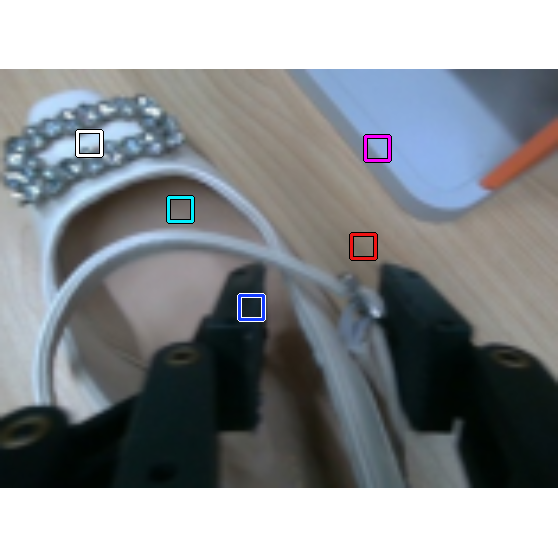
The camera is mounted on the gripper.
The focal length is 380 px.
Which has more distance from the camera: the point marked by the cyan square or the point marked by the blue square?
the point marked by the cyan square
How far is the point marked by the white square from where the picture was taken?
approx. 5.1 inches
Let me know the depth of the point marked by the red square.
approx. 6.5 inches
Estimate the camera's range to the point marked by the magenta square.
approx. 6.6 inches
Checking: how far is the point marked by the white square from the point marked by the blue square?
approx. 3.6 inches
